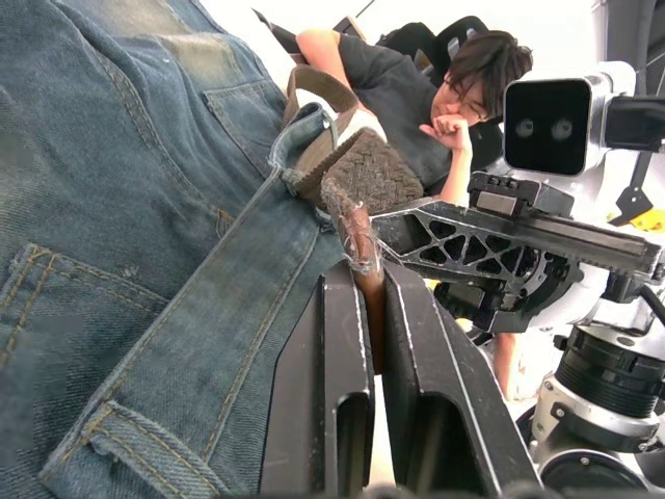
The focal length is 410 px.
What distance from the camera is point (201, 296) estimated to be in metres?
0.20

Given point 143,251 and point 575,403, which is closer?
point 143,251

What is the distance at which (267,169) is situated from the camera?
1.047 ft

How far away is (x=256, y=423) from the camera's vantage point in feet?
0.59

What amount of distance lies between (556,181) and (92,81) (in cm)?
22.3

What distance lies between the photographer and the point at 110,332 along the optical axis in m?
0.15

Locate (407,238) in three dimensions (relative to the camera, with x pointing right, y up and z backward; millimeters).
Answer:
(26, 2, -141)

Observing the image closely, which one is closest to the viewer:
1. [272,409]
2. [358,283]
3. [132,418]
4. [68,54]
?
[272,409]

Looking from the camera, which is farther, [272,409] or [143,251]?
[143,251]

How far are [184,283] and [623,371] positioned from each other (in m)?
0.26

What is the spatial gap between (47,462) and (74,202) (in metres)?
0.09

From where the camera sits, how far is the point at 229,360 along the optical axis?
0.19 metres

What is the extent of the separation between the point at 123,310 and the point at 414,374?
5.30 inches

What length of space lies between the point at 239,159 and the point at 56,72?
0.12m

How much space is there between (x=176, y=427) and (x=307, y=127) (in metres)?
0.26

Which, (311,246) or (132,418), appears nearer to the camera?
(132,418)

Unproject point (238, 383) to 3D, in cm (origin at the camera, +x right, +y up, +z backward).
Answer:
(-4.3, -6.3, -18.8)

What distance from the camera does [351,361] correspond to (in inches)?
2.53

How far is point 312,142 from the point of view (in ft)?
1.17

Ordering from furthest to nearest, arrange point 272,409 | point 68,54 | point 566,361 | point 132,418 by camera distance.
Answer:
point 566,361 → point 68,54 → point 132,418 → point 272,409

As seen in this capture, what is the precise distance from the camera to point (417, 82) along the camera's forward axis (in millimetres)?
1038

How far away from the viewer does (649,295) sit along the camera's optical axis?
0.738 ft

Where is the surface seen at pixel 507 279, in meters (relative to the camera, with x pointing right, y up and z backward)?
(0.068, -0.013, -0.159)
